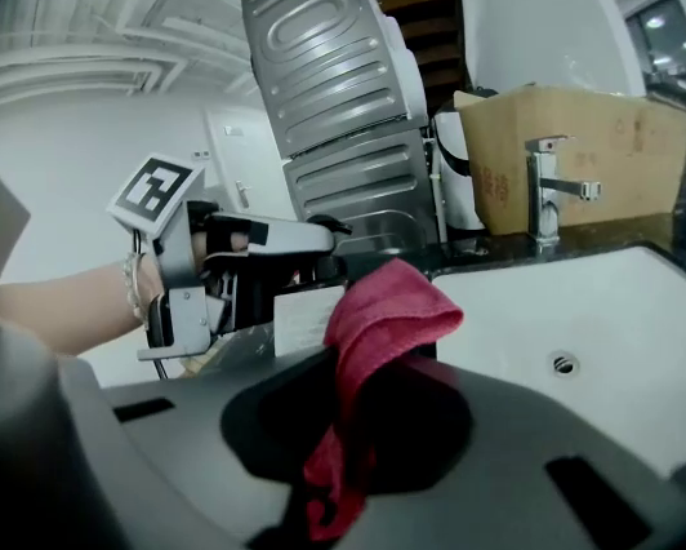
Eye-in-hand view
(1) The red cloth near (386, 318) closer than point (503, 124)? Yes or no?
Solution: Yes.
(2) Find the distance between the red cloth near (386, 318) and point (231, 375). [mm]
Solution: Roughly 73 millimeters.
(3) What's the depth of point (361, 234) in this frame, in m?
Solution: Roughly 0.685 meters.
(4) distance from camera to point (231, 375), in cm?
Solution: Roughly 6.8 centimeters.
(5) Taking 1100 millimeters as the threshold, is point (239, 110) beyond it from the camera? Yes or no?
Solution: Yes.
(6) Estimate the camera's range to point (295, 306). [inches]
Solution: Roughly 6.2 inches.
